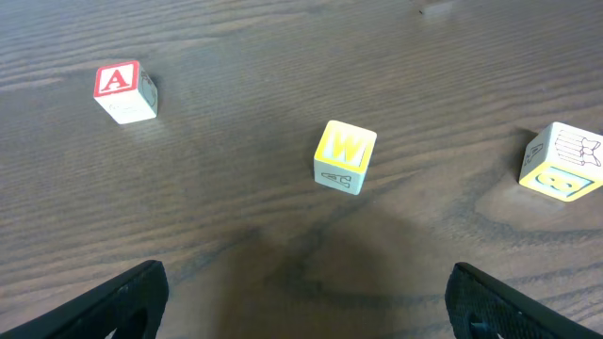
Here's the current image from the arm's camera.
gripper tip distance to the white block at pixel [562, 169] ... 16.3 cm
